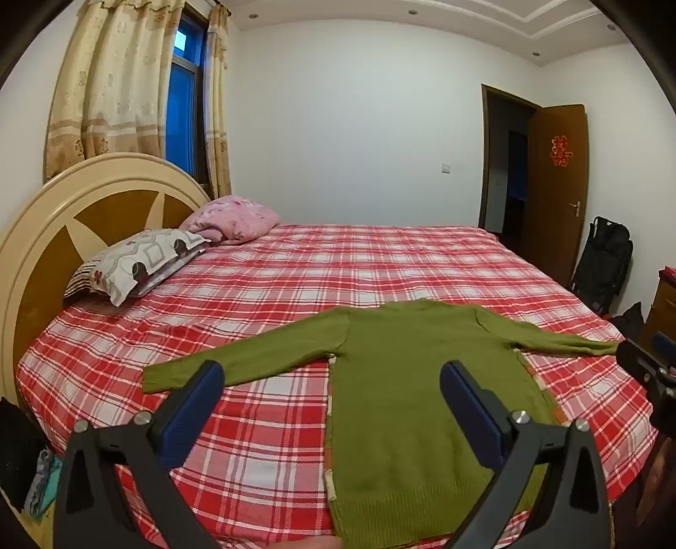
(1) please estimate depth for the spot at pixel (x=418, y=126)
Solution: ~190.0 cm
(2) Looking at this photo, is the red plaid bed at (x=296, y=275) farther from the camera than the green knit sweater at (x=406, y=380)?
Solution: yes
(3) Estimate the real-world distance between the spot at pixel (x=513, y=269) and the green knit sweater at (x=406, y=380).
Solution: ~82.0 cm
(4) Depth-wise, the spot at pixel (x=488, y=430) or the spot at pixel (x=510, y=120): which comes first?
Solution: the spot at pixel (x=488, y=430)
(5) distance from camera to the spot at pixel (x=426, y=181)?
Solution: ~211.9 cm
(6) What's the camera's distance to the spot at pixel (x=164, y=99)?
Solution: ~90.3 cm
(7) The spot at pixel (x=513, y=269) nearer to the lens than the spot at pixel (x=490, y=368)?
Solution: no
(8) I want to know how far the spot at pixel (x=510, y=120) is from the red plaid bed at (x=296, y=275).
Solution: ~457.9 cm
